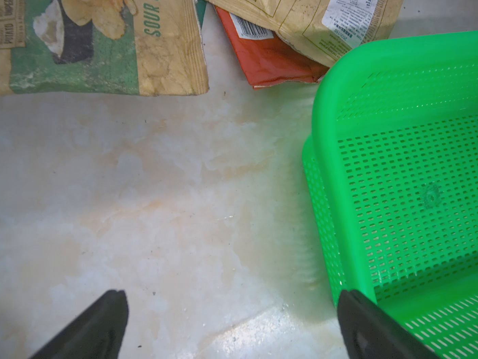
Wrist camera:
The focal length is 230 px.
Q: As the gripper's camera sees it, which way, up or down, to aim at the orange-red bag at 273,60?
A: up
Q: How far to the left or right of where the gripper is pointing is the orange-red bag at 273,60, in centimetres? Use signs: + is right.
A: +5.1
Q: My fingers vs the basket at 420,181: how far apart, left to right, in centimetres? Use signs: + is right.
A: +23.2
